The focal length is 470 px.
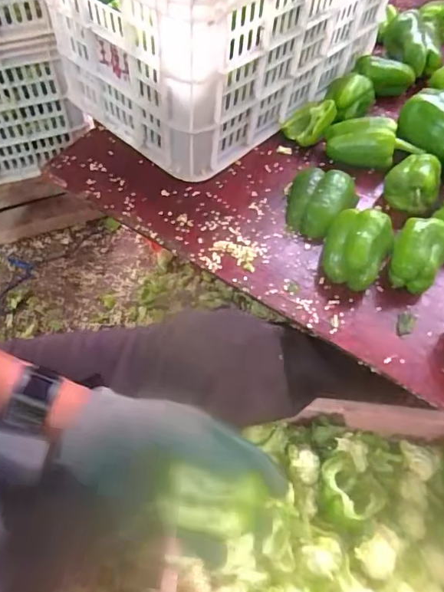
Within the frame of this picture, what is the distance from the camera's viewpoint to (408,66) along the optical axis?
0.80 metres

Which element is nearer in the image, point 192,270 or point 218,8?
point 218,8

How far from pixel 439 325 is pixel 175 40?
46.6 centimetres

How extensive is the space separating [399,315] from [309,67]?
1.341 ft

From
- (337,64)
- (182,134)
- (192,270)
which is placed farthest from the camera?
(192,270)

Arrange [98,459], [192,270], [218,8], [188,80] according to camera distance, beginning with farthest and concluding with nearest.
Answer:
[192,270] > [188,80] > [218,8] > [98,459]

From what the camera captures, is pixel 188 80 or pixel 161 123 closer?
pixel 188 80

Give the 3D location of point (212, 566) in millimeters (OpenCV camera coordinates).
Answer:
(-13, 283, 534)

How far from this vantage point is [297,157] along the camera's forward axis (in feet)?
2.45

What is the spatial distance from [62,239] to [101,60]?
494 millimetres

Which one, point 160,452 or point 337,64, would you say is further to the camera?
point 337,64

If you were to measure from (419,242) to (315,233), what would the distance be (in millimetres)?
135

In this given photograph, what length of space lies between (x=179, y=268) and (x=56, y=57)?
486 millimetres

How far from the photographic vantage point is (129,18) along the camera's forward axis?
580mm

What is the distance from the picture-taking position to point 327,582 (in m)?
0.53

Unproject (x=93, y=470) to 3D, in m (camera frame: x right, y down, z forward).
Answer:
(-0.110, 0.146, 0.413)

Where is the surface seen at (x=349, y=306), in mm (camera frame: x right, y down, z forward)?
(157, 10, 601)

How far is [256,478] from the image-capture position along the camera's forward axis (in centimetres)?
41.8

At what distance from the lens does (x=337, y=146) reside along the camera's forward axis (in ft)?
2.37

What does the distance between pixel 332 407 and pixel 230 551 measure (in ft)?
0.68

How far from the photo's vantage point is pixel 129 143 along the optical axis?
733 mm

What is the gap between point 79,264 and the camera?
40.85 inches

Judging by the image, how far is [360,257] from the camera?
579mm
